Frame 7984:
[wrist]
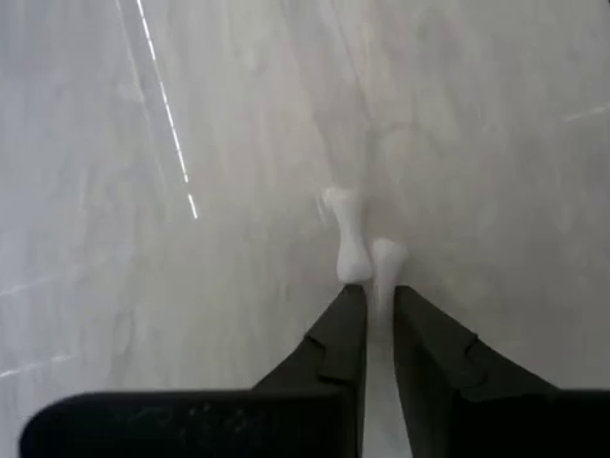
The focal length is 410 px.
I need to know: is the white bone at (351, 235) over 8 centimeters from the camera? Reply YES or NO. YES
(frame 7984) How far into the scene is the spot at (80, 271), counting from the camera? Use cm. 11.3 centimeters
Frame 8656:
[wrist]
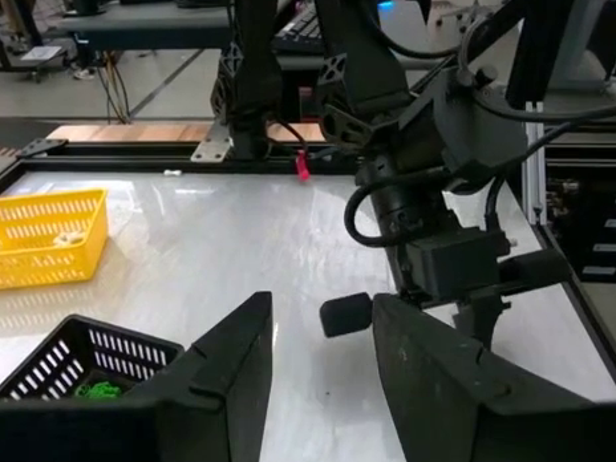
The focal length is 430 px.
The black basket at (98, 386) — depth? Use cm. 33.7 centimeters
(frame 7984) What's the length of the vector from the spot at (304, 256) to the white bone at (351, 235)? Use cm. 1.3 centimeters
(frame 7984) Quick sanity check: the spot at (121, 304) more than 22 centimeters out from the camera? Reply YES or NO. NO
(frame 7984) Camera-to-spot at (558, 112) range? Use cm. 10.8 centimeters
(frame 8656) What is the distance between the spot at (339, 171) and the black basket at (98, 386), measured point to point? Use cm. 41.2 centimeters
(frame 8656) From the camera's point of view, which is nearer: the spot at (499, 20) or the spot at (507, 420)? the spot at (507, 420)
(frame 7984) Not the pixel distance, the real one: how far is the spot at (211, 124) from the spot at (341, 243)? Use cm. 4.8 centimeters
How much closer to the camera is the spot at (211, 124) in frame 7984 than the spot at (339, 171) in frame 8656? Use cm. 50.6 centimeters
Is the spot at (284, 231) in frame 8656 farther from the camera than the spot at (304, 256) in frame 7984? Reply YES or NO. YES
